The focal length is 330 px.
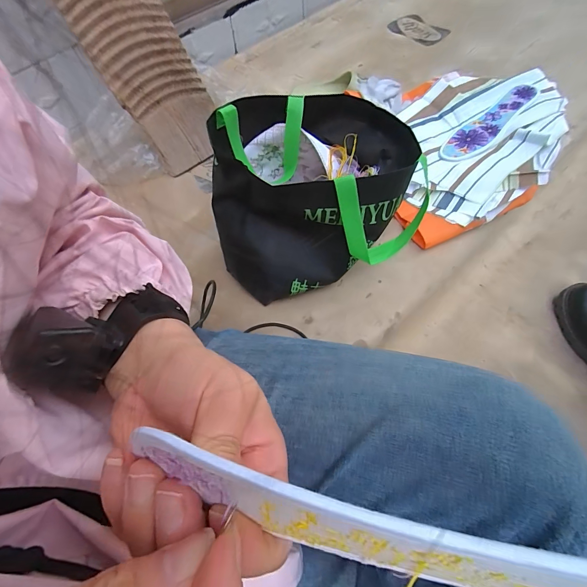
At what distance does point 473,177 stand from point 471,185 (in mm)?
15

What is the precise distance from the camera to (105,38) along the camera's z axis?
59.1 centimetres

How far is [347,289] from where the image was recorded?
0.551 metres

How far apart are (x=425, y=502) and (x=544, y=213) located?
773 mm

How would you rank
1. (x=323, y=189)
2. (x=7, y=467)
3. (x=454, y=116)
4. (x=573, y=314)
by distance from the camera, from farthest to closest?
(x=454, y=116)
(x=573, y=314)
(x=323, y=189)
(x=7, y=467)

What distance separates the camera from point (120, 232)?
0.836ft

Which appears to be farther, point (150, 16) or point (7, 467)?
point (150, 16)

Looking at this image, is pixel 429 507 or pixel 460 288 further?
pixel 460 288

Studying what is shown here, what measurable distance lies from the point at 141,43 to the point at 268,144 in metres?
0.343

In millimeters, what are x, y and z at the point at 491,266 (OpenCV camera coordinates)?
(407, -55, 674)

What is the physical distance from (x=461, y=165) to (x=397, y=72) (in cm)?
42.4

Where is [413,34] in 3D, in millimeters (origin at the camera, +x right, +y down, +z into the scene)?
(347, -745, 944)

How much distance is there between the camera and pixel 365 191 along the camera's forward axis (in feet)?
1.340

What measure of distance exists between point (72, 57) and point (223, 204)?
54.4cm

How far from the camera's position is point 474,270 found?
664 mm

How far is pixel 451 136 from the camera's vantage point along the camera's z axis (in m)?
0.648

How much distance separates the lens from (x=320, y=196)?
0.402 m

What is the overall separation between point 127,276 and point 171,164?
0.534 m

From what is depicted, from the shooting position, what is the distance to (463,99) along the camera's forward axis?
0.667 metres

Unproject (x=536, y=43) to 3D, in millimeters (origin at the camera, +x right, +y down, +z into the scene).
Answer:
(656, -673, 883)

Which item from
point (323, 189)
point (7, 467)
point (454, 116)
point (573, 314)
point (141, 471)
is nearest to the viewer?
point (141, 471)

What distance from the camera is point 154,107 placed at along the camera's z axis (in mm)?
641

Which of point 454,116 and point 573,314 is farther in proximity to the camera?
point 454,116
